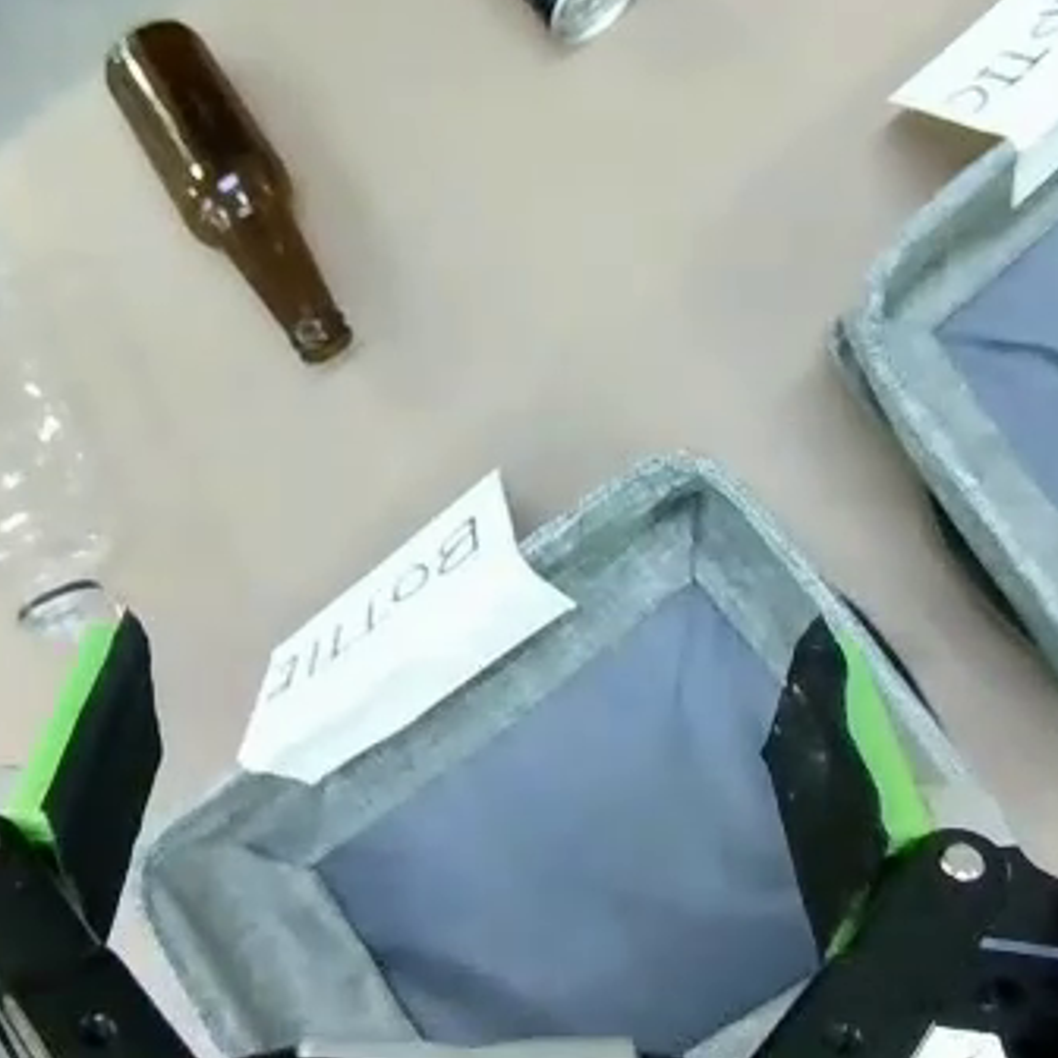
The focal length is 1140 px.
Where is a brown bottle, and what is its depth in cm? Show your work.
Pixel: (225, 174)
Opposite edges: (184, 222), (282, 166)
Apparent span = √((282 − 184)² + (222 − 166)²) = 113 px
Actual span ≈ 5.2 cm
Depth = focal length × actual span ÷ apparent span = 1140 × 5.2 ÷ 113 = 52.5 cm
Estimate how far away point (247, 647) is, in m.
0.511
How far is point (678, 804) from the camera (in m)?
0.430
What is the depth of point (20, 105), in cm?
179.1
